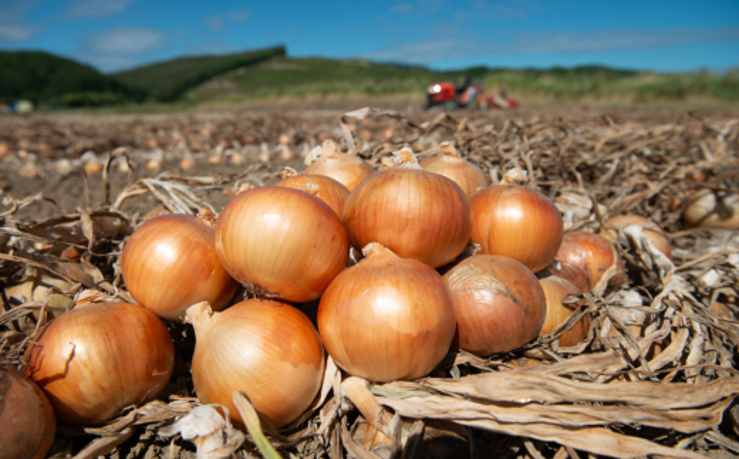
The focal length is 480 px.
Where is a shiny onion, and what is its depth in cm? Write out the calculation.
Position in the image: (101, 361)
Edges: (33, 380), (171, 340)
Apparent size = √((171 − 33)² + (380 − 340)²) = 144 px
Real size ≈ 8.0 cm
Distance = focal length × real size ÷ apparent size = 480 × 8.0 ÷ 144 = 26.7 cm
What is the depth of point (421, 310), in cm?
26.4
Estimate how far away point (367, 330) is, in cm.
26.3
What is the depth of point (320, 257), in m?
0.272
